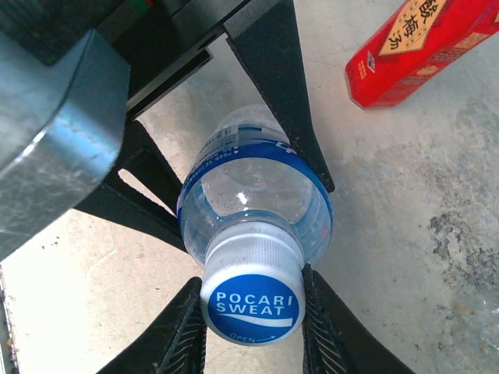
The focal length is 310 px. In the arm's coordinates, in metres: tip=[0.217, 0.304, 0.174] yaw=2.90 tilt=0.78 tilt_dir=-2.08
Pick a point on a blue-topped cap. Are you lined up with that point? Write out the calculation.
Blue-topped cap: at (250, 308)
Where the gripper would land if lowered vertically: (254, 289)
Error right in the picture ≈ -0.004 m
Error up in the picture ≈ -0.004 m
Picture right, in the arm's axes = (cos(yaw), sin(yaw)) = (cos(2.90), sin(2.90)) = (-0.971, 0.239)
Picture up, in the arm's axes = (-sin(yaw), cos(yaw)) = (-0.239, -0.971)
Move = error right × picture right + error up × picture up = -0.004 × (-0.971, 0.239) + (-0.004) × (-0.239, -0.971) = (0.005, 0.003) m
New position = tip + move = (0.217, 0.304) + (0.005, 0.003) = (0.222, 0.307) m
Length of the move = √(0.005² + 0.003²) = 0.006 m
Lined up (within 0.02 m)? 0.006 < 0.02, so yes
